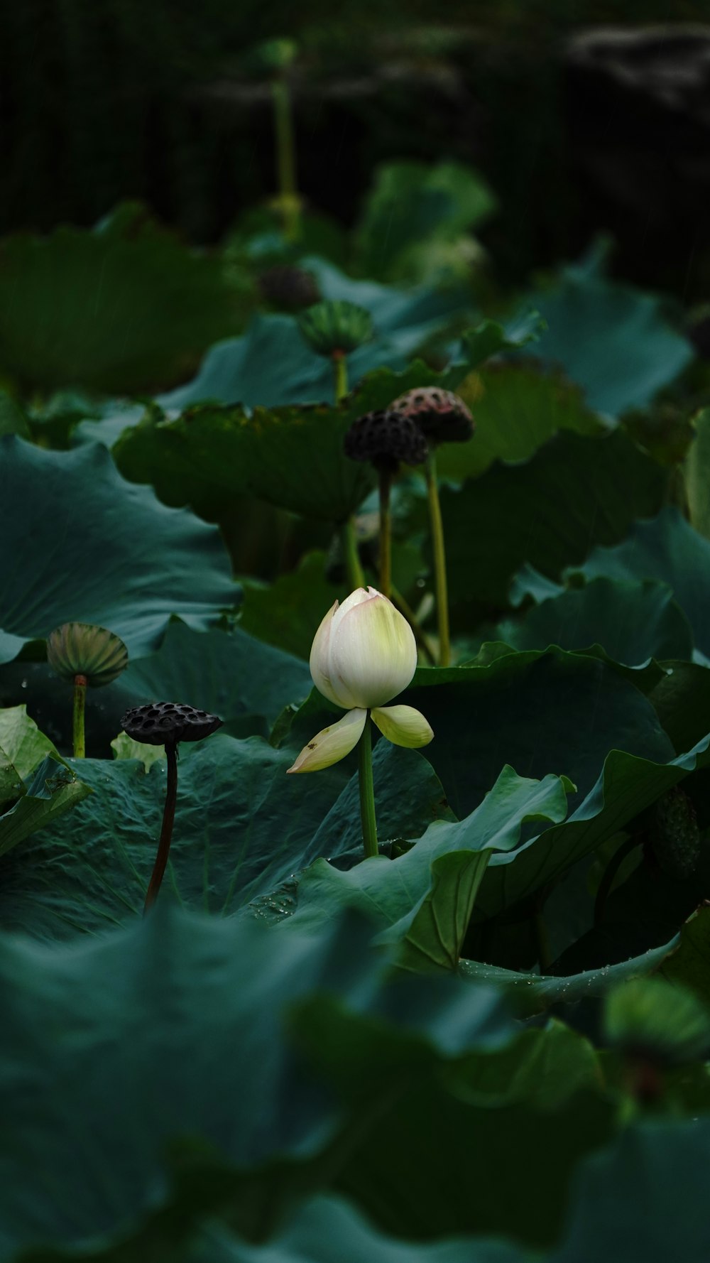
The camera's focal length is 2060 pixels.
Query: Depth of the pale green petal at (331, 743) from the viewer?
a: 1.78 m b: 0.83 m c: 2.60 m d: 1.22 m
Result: a
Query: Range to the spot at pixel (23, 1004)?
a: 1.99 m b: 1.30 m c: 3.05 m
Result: b
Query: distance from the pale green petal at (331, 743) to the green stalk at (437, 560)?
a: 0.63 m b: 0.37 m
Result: a
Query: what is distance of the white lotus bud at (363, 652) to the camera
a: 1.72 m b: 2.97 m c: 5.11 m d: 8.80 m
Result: a
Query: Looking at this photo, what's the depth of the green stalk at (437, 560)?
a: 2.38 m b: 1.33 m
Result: a
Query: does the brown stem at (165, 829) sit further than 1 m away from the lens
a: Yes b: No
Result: a
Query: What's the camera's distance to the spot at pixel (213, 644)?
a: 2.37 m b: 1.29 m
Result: a
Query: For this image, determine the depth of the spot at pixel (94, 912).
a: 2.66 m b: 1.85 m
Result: b
